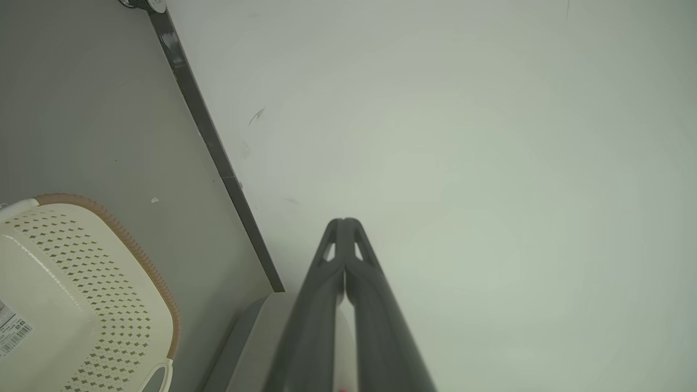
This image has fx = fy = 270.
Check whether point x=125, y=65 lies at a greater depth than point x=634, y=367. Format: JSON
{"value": false}
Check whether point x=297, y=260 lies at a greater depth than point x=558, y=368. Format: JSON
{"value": false}
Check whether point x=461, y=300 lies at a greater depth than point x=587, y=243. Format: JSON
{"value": true}
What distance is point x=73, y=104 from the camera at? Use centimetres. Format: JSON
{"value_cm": 40.8}
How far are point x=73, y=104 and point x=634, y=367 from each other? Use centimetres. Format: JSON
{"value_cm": 197.9}
